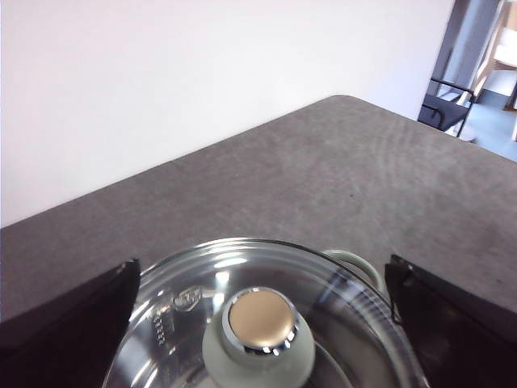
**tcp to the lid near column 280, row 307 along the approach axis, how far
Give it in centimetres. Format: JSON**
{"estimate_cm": 8.3}

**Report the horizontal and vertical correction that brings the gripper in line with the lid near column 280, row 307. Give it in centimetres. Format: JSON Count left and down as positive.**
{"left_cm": -1.1, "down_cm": 8.1}

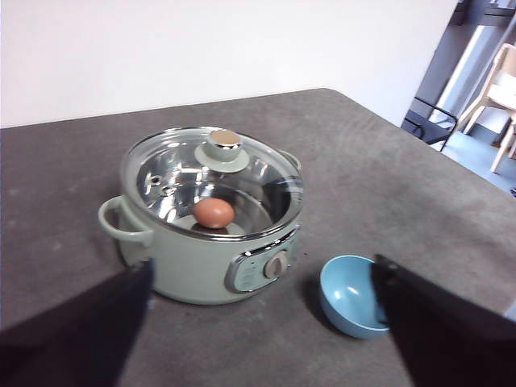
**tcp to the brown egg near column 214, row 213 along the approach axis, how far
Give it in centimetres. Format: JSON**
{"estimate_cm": 35.7}

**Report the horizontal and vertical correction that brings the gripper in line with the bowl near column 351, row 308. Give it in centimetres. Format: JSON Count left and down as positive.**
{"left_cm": -12.3, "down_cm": 25.8}

